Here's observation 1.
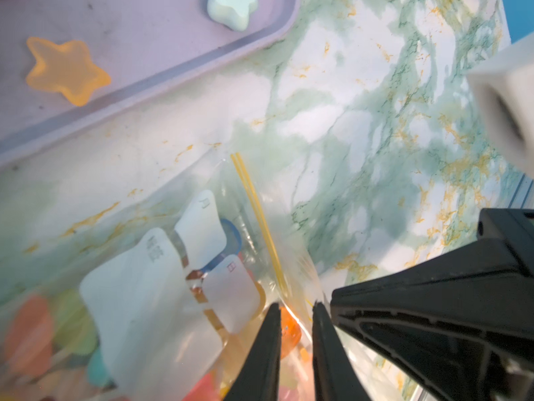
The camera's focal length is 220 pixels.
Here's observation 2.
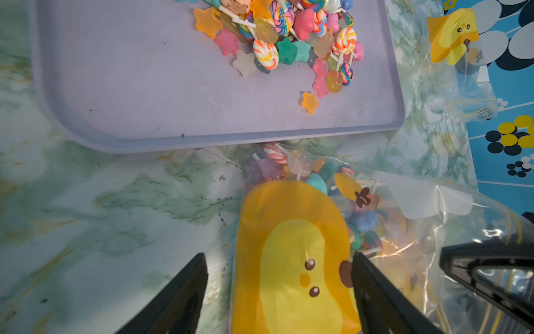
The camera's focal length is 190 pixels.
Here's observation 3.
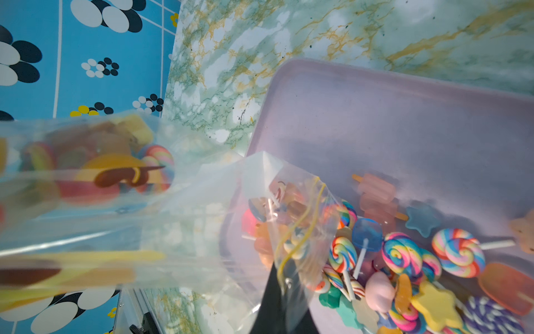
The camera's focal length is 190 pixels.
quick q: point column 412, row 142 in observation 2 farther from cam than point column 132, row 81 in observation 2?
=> Yes.
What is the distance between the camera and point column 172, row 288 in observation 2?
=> 7.5 centimetres.
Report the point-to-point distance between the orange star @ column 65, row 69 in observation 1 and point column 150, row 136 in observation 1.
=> 3.1 centimetres.
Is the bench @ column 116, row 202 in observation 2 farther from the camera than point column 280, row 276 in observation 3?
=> Yes.
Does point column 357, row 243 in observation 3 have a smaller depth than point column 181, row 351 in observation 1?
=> No.
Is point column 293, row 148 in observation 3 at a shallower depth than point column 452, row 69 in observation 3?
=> No.
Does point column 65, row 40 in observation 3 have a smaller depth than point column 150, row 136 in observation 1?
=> No.
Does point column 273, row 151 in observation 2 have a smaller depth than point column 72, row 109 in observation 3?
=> Yes.
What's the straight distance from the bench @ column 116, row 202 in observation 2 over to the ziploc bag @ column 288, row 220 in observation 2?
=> 11.1 centimetres.
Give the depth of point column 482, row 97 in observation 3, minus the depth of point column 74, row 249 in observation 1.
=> 3.1 centimetres.
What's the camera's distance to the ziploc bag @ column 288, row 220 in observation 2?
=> 13.1 centimetres.
